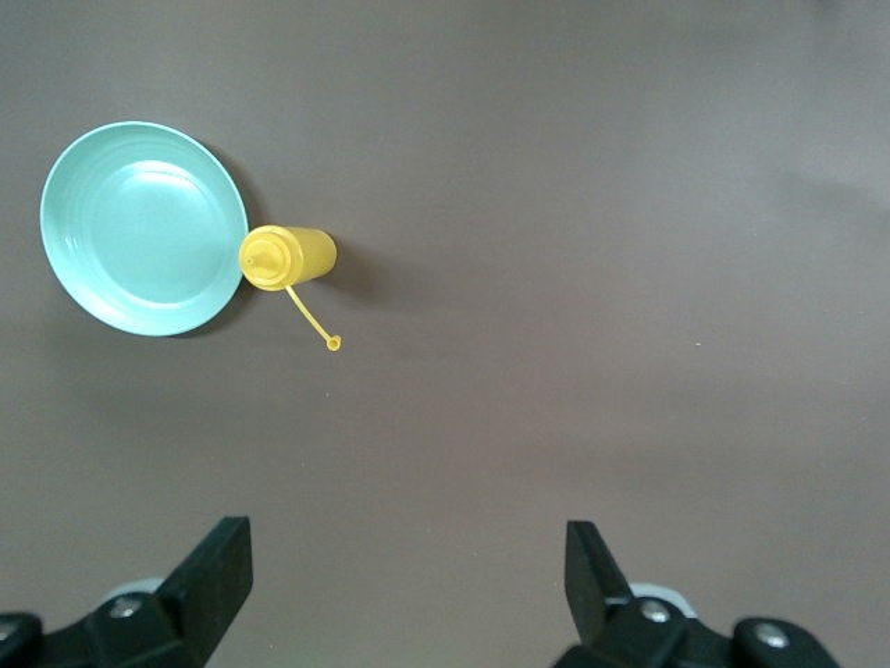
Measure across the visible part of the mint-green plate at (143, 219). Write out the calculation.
Real size ≈ 19.8 cm
Edge pixels: (129, 331), (156, 124)
Size in pixels = sqrt((156 - 129)^2 + (331 - 124)^2) = 209 px
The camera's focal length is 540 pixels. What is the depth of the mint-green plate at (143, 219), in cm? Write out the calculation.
Distance = focal length * real size / size in pixels = 540 * 19.8 / 209 = 51.2 cm
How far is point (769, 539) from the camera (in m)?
0.580
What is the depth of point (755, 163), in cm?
50.7
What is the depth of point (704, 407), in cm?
55.3
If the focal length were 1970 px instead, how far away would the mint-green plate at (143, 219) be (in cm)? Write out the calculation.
Distance = focal length * real size / size in pixels = 1970 * 19.8 / 209 = 186.6 cm
